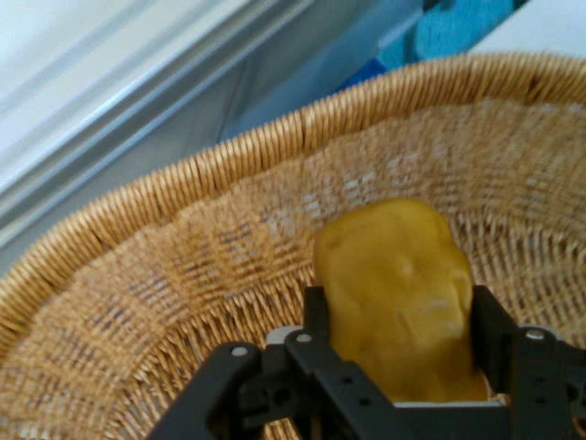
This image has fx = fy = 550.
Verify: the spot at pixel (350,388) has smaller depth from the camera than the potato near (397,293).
yes
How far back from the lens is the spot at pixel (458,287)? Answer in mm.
It's 164 mm away.
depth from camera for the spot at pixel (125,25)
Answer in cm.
The camera is 35.7 cm from the spot at pixel (125,25).
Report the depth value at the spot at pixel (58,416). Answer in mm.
Close to 247 mm.
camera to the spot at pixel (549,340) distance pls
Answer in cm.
Maybe 13.0 cm.
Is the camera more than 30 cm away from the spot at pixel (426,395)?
no
